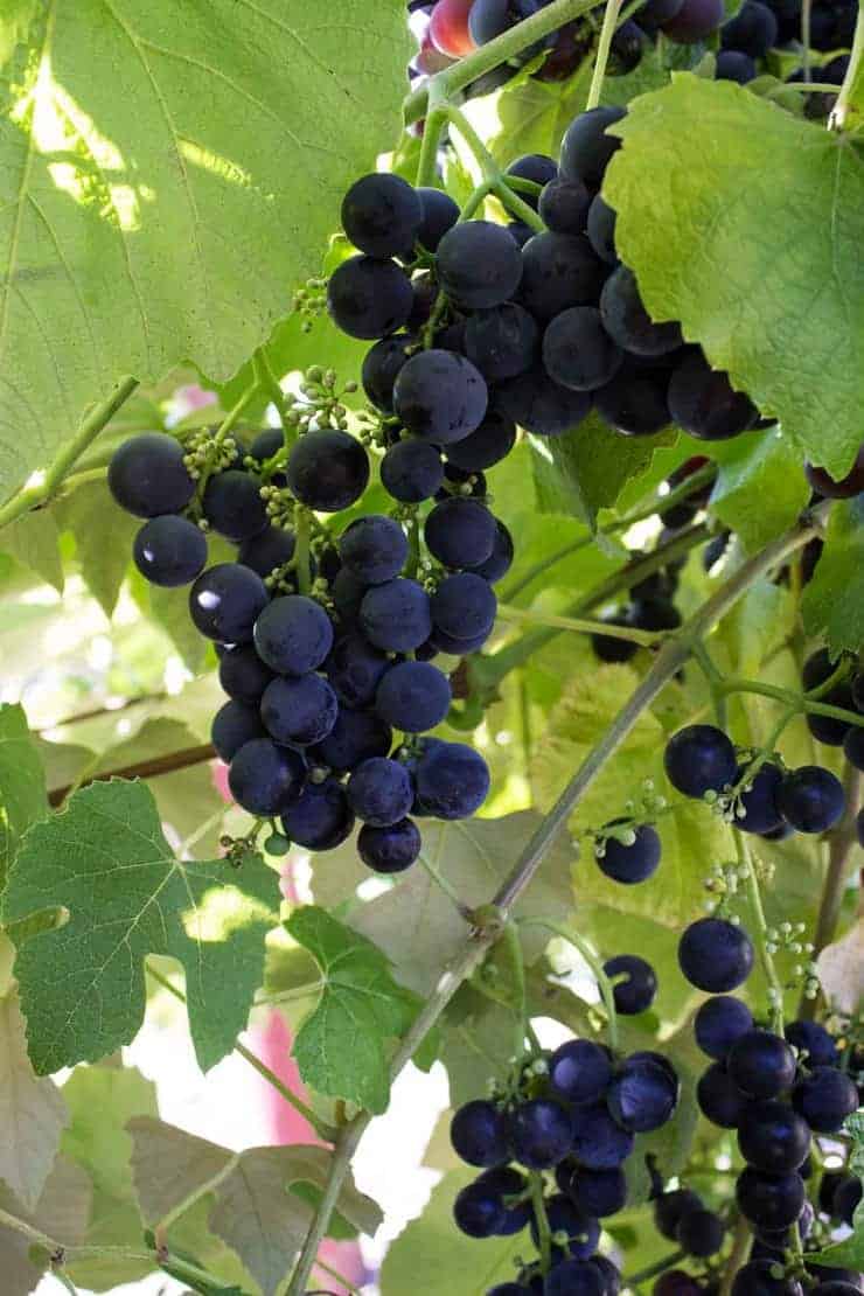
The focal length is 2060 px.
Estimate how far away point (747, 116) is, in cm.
36.2
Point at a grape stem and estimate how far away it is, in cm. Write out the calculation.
Pixel: (260, 1070)
Opposite edges: (145, 964), (335, 1140)
Size in the image = √((335 - 145)² + (1140 - 964)²) = 259 px
Physical size ≈ 6.0 cm
Depth = focal length · physical size / size in the image = 2060 · 6.0 / 259 = 47.7 cm
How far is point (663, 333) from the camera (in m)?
0.366
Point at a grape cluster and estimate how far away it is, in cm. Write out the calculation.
Pixel: (319, 632)
Opposite edges: (222, 437), (420, 845)
Size in the image = √((420 - 222)² + (845 - 437)²) = 454 px
Physical size ≈ 9.2 cm
Depth = focal length · physical size / size in the image = 2060 · 9.2 / 454 = 41.7 cm
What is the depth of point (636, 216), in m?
0.356
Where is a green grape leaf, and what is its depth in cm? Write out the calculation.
Pixel: (625, 787)
Opposite edges: (572, 678), (684, 921)
Size in the image = √((684 - 572)² + (921 - 678)²) = 268 px
Physical size ≈ 7.1 cm
Depth = focal length · physical size / size in the image = 2060 · 7.1 / 268 = 54.6 cm
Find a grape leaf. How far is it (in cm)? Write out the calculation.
Pixel: (473, 880)
Opposite edges: (369, 938), (566, 841)
Size in the image = √((566 - 369)² + (938 - 841)²) = 220 px
Physical size ≈ 5.5 cm
Depth = focal length · physical size / size in the image = 2060 · 5.5 / 220 = 51.5 cm
